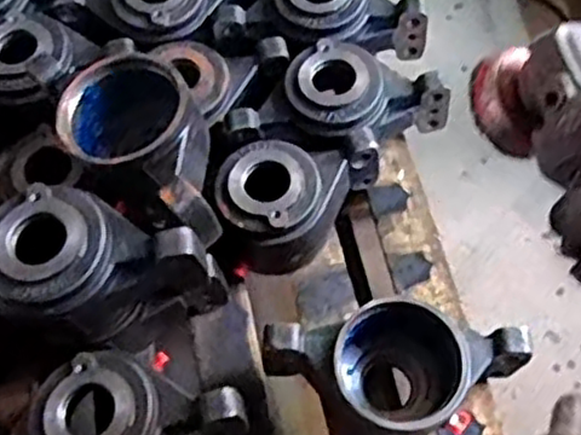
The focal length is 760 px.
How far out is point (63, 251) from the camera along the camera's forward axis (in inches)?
23.75

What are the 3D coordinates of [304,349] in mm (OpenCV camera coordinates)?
(12, 111, 640)

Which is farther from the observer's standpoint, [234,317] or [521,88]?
[234,317]

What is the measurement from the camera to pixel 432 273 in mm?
757

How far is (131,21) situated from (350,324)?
0.396m

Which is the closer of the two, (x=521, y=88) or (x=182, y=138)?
(x=521, y=88)

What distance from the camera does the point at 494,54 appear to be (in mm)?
950

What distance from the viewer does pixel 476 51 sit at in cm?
97.7

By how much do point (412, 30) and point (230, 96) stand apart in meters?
0.208

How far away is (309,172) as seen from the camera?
71.9 centimetres

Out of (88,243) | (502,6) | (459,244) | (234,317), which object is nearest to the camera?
(88,243)

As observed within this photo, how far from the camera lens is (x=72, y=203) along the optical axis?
0.619m

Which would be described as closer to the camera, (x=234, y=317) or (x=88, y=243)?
(x=88, y=243)

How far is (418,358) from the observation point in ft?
2.294

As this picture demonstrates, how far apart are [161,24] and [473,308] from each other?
456 millimetres

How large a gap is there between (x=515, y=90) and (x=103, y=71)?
0.390m

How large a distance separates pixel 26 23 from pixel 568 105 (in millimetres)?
602

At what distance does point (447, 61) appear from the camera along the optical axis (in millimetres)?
999

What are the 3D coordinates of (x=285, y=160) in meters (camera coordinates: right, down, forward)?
(-0.005, -0.054, 0.719)

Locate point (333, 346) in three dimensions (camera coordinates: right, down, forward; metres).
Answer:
(0.037, 0.109, 0.643)

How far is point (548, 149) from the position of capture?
15.62 inches

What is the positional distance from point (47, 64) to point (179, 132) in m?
0.152

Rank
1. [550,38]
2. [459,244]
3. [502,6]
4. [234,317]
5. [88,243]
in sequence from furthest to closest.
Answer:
[502,6] → [459,244] → [234,317] → [88,243] → [550,38]
